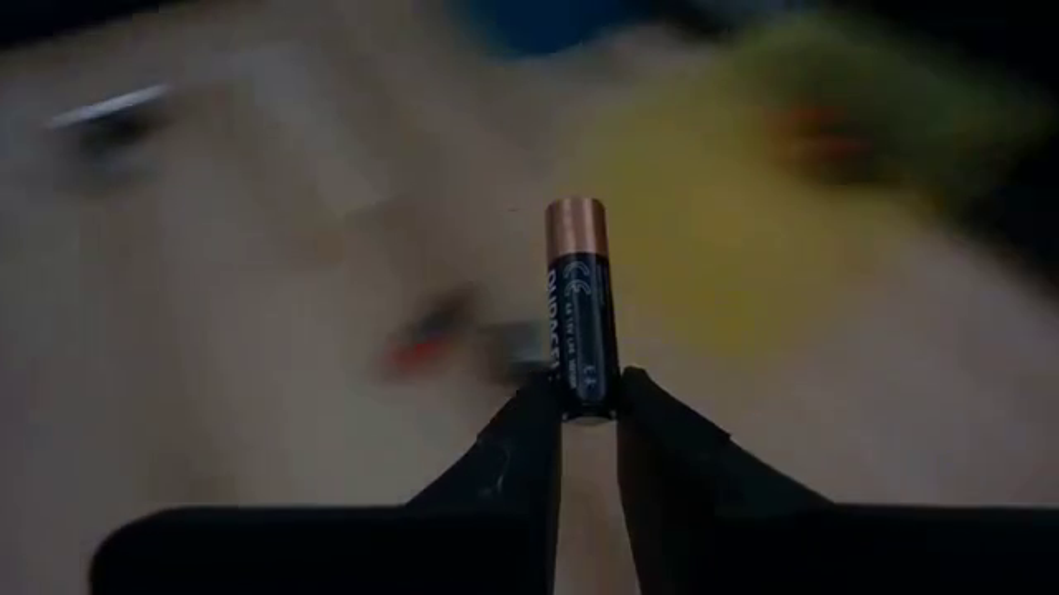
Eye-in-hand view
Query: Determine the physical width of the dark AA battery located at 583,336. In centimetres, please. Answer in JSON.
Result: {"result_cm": 1.2}
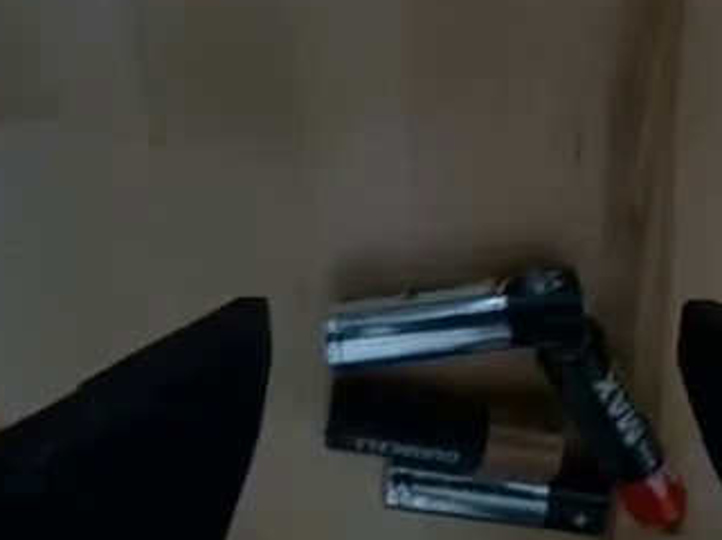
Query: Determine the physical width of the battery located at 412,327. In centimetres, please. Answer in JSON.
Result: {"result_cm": 1.2}
